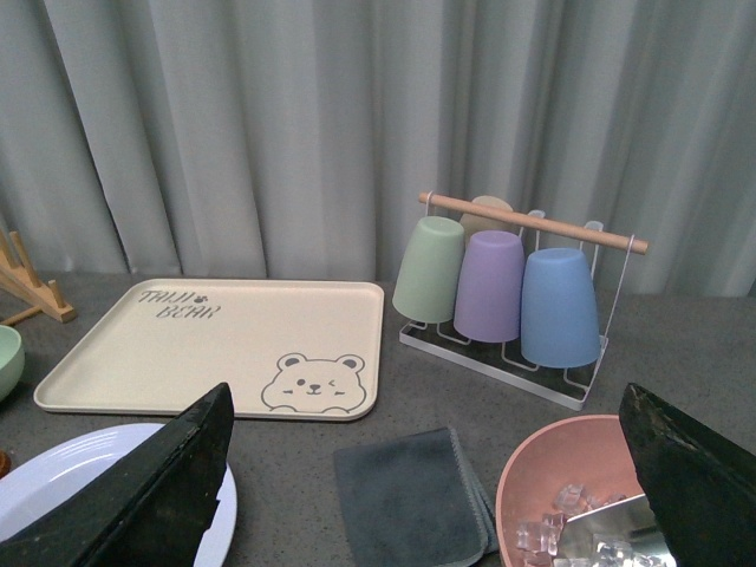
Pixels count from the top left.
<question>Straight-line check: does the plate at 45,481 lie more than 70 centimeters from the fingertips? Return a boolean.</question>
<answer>False</answer>
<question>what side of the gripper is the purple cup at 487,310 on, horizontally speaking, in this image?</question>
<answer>Right</answer>
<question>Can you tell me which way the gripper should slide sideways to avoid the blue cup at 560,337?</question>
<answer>Left</answer>
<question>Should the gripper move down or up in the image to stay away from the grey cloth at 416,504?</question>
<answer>Up</answer>
